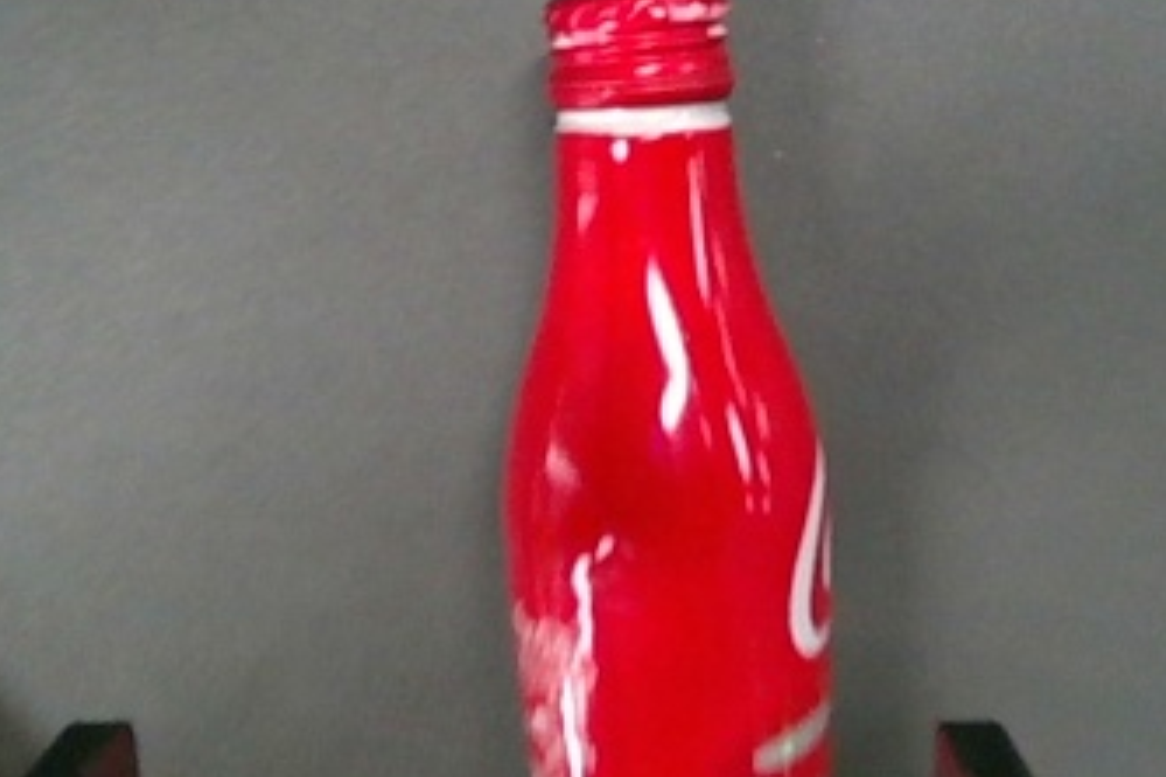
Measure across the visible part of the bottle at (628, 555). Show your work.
True span ≈ 4.8 cm
Edges: (510, 559), (828, 550)
Span in the image = √((828 - 510)² + (559 - 550)²) = 318 px
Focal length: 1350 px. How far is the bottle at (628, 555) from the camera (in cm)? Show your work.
Distance = focal length × true span / span in the image = 1350 × 4.8 / 318 = 20.4 cm
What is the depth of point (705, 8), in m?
0.195
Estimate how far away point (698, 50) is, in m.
0.195
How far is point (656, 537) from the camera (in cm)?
19.3
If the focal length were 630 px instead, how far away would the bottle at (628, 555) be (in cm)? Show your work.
Distance = focal length × true span / span in the image = 630 × 4.8 / 318 = 9.5 cm
